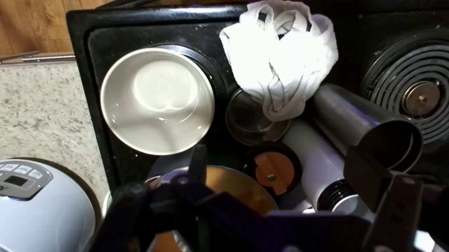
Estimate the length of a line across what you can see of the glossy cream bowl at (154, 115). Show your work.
True span ≈ 15.4 cm
Opposite edges: (100, 101), (214, 101)
Apparent span = 214 - 100 = 114 px
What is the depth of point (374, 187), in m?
0.128
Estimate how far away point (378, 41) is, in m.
0.433
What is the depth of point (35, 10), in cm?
121.2
